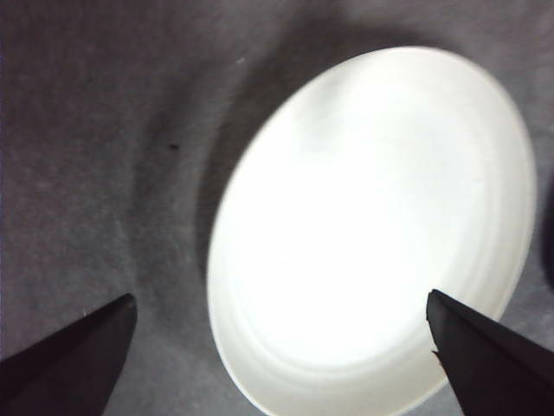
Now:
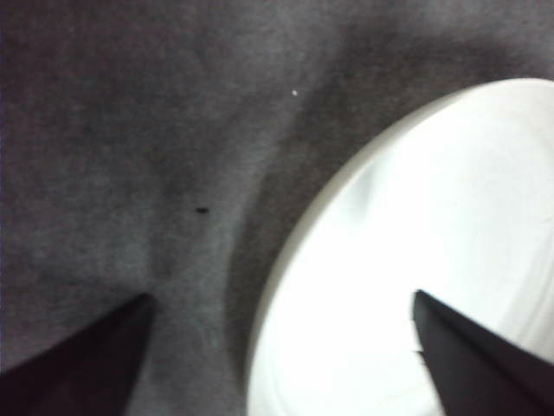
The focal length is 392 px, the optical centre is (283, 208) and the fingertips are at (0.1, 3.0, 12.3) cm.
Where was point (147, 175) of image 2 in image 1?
[130, 115]
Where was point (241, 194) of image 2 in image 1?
[203, 137]
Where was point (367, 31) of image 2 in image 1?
[295, 18]
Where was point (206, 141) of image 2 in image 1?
[175, 93]
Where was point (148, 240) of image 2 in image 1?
[133, 166]
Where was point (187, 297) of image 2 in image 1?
[164, 216]
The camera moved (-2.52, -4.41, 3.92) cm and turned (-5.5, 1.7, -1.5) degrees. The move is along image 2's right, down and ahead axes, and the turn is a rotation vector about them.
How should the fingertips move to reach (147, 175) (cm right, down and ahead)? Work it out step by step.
Match in image 1: (130, 115)
Lens distortion: small
With the camera's turn undone = (130, 115) rotated by (5.5, -1.7, 1.5) degrees = (115, 68)
Shift in y = 68 - 175 = -107 px
Pixels from centre = 68 - 208 = -140 px
Depth = (focal length * move down - pixels from centre * move ahead) / shift = (392 * (-4.41) - (-140) * 3.92) / (-107) = (-1728.72 - (-548.8)) / (-107) = -1179.92 / (-107) = 11.0 cm
Right of the camera = (x - centre x) * depth / focal length = (147 - 283) * 11.0 / 392 = -3.8 cm
Down from the camera = (y - centre y) * depth / focal length = (175 - 208) * 11.0 / 392 = -0.9 cm
Offset = (right, down, depth) - fingertips = (-3.8, -0.9, 11.0) - (0.1, 3.0, 12.3) = (-3.9, -3.9, -1.3) cm
Would the fingertips close on that exact spot? no
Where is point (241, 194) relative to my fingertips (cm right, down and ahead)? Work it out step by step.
Match in image 1: (203, 137)
Lens distortion: small
With the camera's turn undone = (203, 137) rotated by (5.5, -1.7, 1.5) degrees = (191, 94)
Shift in y = 94 - 194 = -100 px
Pixels from centre = 94 - 208 = -114 px
Depth = (focal length * move down - pixels from centre * move ahead) / shift = (392 * (-4.41) - (-114) * 3.92) / (-100) = (-1728.72 - (-446.88)) / (-100) = -1281.84 / (-100) = 12.8 cm
Right of the camera = (x - centre x) * depth / focal length = (241 - 283) * 12.8 / 392 = -1.4 cm
Down from the camera = (y - centre y) * depth / focal length = (194 - 208) * 12.8 / 392 = -0.5 cm
Offset = (right, down, depth) - fingertips = (-1.4, -0.5, 12.8) - (0.1, 3.0, 12.3) = (-1.5, -3.5, 0.5) cm
Would the fingertips close on that exact spot? no
